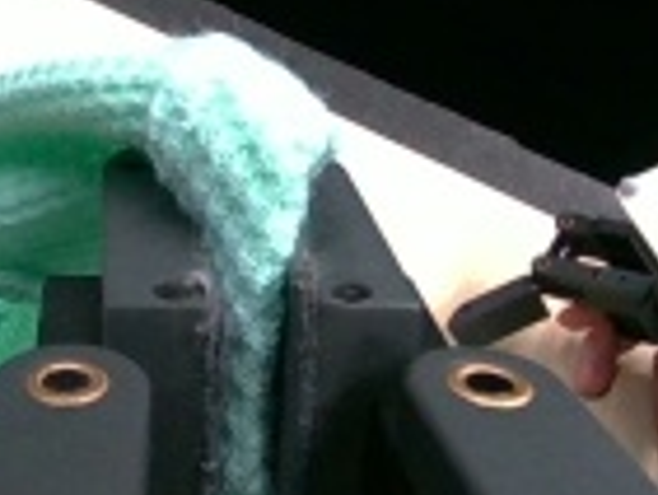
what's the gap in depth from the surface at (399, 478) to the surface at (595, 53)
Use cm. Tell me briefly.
103.3 centimeters.
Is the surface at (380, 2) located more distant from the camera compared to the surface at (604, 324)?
yep
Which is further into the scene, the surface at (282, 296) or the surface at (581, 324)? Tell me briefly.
the surface at (581, 324)
